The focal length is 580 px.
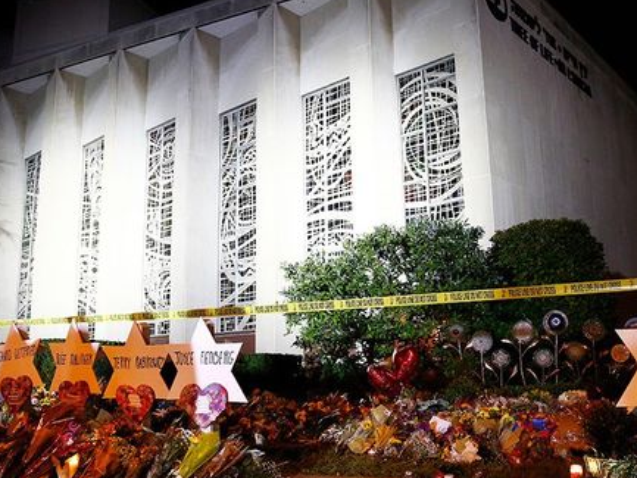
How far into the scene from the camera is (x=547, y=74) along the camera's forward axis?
1546cm

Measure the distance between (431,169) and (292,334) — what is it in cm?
487

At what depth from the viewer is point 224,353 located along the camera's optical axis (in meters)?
5.57

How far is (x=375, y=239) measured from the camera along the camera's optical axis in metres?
10.1

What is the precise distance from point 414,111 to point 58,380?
918 centimetres

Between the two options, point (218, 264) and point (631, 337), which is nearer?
point (631, 337)

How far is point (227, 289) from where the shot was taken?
15.6 metres

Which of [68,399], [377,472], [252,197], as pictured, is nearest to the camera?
[377,472]

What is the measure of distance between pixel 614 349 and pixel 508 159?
20.2 feet

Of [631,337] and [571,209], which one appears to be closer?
[631,337]

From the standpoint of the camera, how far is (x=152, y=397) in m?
6.00

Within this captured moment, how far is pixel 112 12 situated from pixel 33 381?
1600cm

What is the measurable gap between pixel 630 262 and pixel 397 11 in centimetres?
1242

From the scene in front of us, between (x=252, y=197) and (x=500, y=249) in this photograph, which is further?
(x=252, y=197)

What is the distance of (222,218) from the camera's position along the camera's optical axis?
1609 centimetres

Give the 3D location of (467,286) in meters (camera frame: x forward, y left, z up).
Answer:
(9.35, -2.44, -0.77)

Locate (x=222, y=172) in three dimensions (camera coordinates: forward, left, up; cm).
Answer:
(1633, 261, 182)

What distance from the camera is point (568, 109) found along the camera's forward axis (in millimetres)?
16424

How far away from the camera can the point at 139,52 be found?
1832 centimetres

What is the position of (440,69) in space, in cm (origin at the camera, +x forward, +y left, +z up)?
(1293, -275, 380)

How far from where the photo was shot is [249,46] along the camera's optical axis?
639 inches

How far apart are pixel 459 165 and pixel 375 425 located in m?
7.75

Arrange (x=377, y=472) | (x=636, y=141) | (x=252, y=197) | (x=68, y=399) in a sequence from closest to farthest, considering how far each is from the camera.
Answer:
1. (x=377, y=472)
2. (x=68, y=399)
3. (x=252, y=197)
4. (x=636, y=141)
